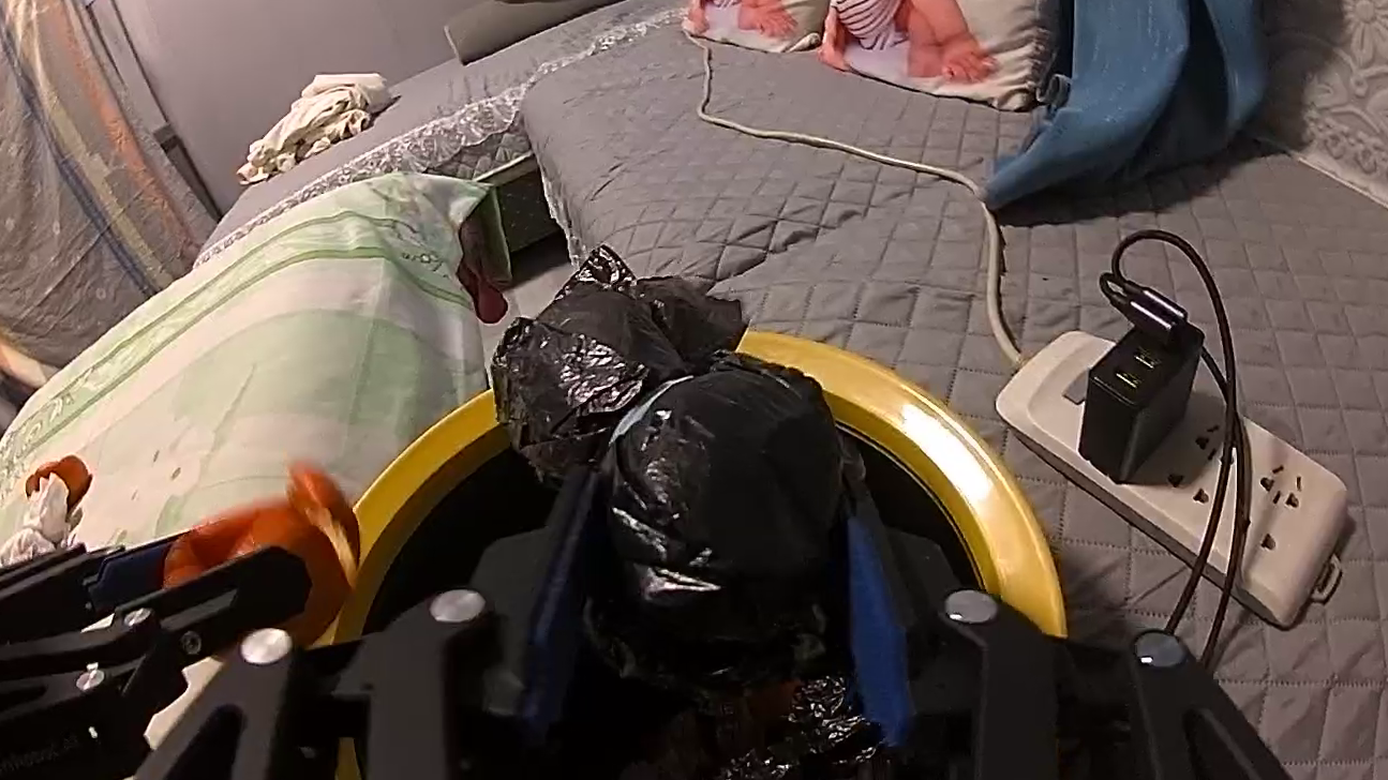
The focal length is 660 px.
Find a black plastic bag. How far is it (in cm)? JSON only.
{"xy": [569, 368], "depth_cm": 14.5}
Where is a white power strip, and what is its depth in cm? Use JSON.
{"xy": [1183, 469], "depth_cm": 24.2}
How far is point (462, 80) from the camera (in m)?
1.621
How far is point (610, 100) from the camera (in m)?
0.980
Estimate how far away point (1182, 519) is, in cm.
22.6
